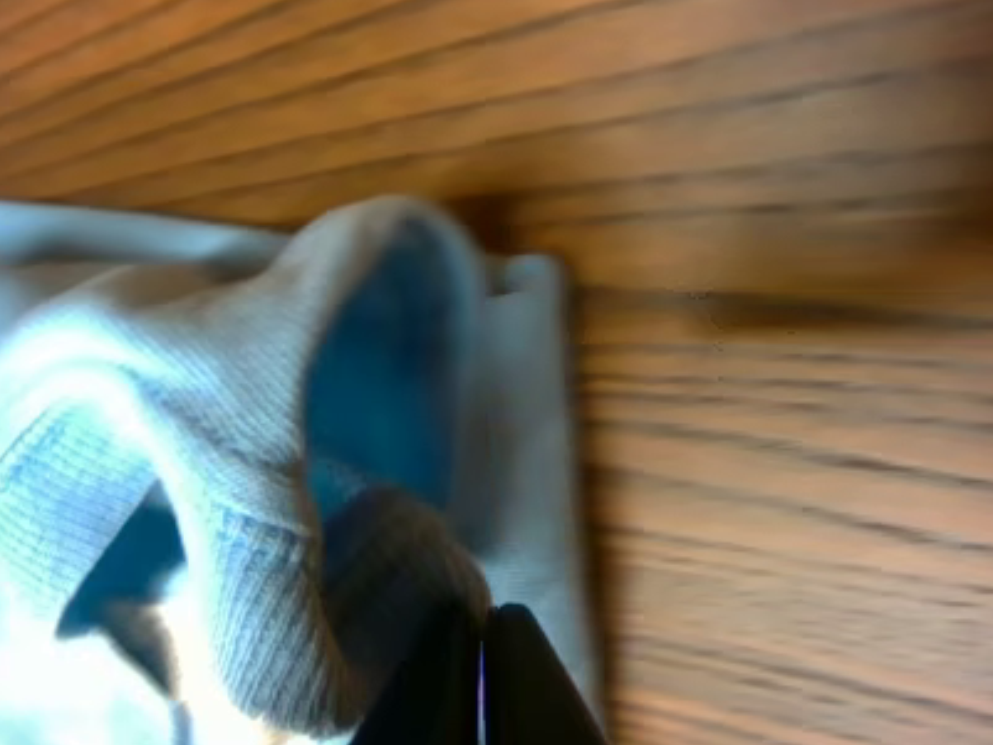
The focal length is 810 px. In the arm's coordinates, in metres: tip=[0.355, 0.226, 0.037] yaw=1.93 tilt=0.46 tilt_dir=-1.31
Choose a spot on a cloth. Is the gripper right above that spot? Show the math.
Cloth: at (206, 426)
Going straight down, the gripper lands at: (602, 469)
Offset right in the image ≈ -0.041 m
Offset up in the image ≈ 0.019 m
Image right, in the arm's axes = (cos(yaw), sin(yaw)) = (cos(1.93), sin(1.93)) = (-0.352, 0.936)
Image up, in the arm's axes = (-sin(yaw), cos(yaw)) = (-0.936, -0.352)
Move = offset right × image right + offset up × image up = -0.041 × (-0.352, 0.936) + 0.019 × (-0.936, -0.352) = (-0.003, -0.045) m
Target = tip + move = (0.355, 0.226) + (-0.003, -0.045) = (0.352, 0.181) m
Distance to move = √((-0.003)² + (-0.045)²) = 0.045 m
Lined up (within 0.02 m)? 0.045 ≥ 0.02, so no
